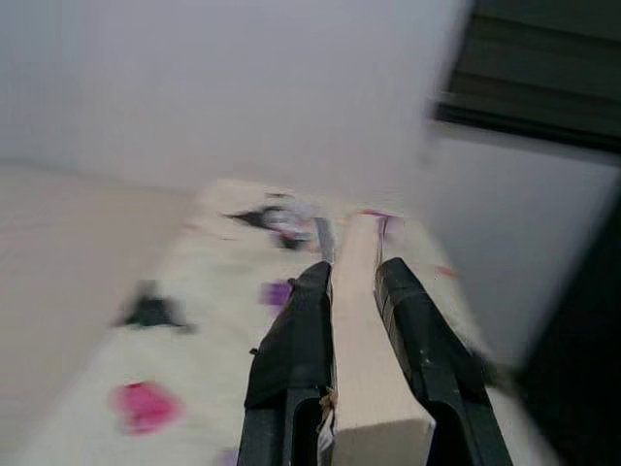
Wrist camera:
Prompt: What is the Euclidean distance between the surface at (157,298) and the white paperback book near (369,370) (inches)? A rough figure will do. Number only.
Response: 25

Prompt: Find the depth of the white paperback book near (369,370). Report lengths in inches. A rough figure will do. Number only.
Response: 3

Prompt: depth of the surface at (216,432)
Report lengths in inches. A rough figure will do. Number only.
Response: 17

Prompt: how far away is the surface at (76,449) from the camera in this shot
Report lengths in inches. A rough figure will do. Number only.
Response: 16

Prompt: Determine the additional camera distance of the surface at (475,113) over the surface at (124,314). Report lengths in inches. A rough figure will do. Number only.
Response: 11

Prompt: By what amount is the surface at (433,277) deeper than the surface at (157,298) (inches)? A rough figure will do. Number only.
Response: 9

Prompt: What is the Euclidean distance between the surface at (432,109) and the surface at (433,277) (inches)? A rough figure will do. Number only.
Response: 16

